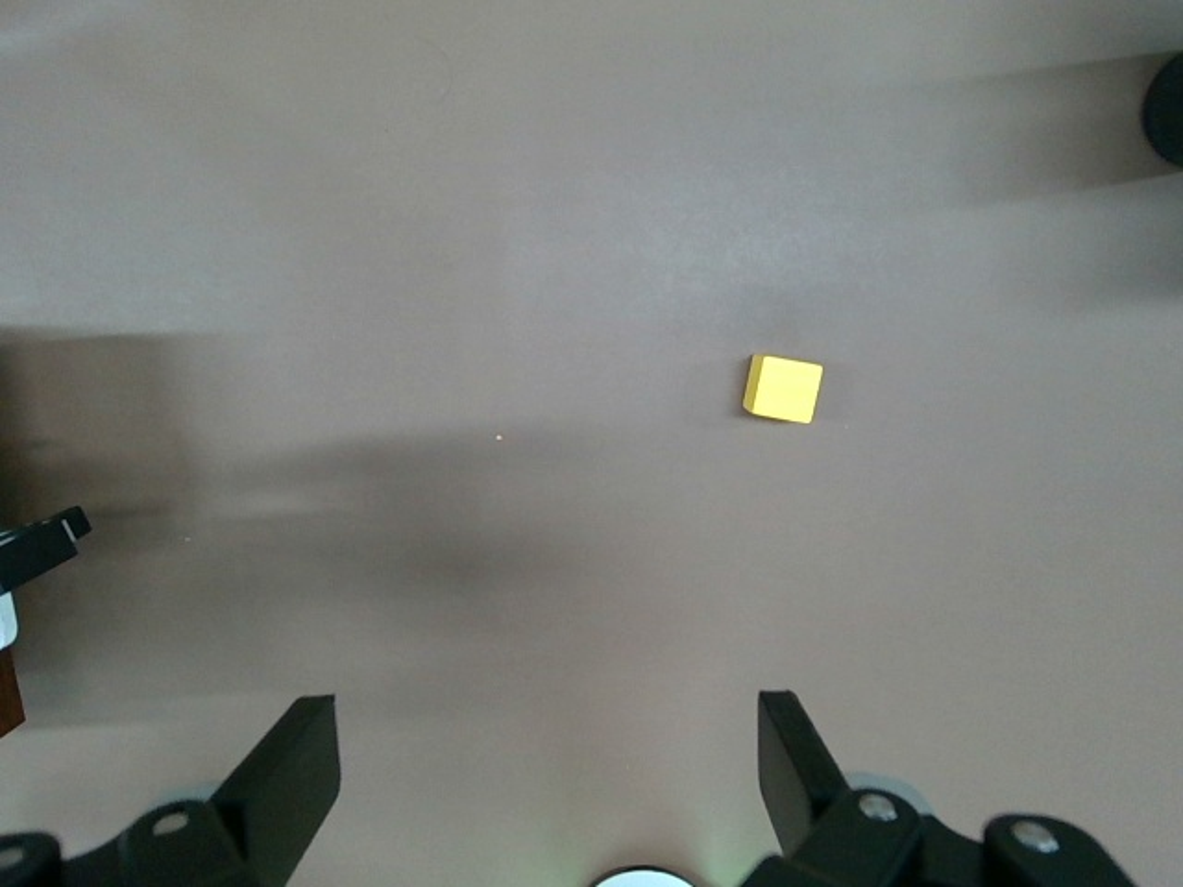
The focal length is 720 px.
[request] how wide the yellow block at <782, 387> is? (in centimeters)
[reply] About 5.8 centimeters
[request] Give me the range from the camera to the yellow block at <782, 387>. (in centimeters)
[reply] About 58.8 centimeters
